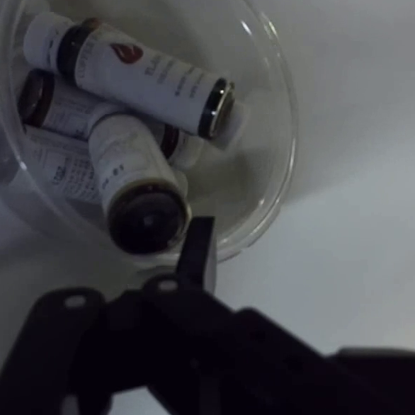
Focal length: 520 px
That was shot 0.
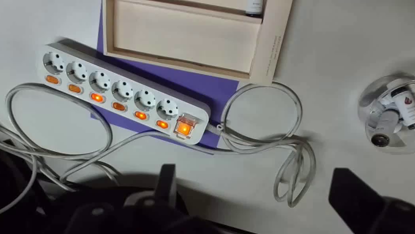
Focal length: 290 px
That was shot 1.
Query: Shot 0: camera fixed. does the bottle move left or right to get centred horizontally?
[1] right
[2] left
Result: 1
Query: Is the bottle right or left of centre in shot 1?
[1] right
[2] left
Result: 1
